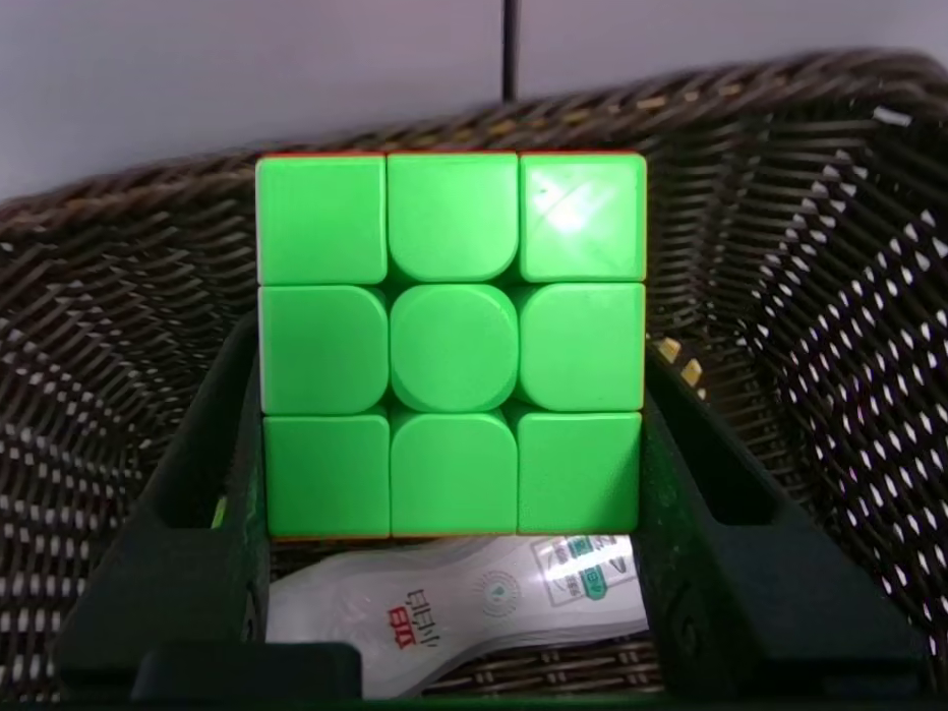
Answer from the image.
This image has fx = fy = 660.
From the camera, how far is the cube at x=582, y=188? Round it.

9 cm

